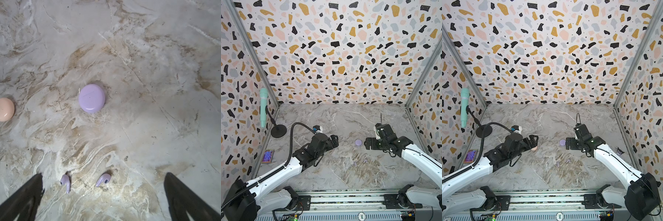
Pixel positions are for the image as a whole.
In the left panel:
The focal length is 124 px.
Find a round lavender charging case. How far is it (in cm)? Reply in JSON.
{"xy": [91, 98], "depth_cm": 21.9}
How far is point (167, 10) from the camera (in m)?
0.221
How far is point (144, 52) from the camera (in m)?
0.224
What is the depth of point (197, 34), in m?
0.206
